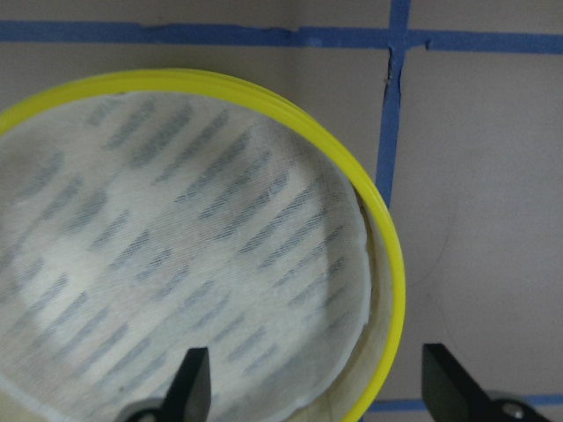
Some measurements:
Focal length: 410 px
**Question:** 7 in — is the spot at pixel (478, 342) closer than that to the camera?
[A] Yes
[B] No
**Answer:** [B]

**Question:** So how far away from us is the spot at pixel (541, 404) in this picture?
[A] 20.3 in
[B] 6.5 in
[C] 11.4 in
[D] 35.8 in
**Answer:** [C]

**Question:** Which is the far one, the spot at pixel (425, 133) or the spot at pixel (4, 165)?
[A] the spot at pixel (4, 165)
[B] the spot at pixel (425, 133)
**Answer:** [B]

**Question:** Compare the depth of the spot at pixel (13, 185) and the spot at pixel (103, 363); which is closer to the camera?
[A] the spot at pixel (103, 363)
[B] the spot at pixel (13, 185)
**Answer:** [B]

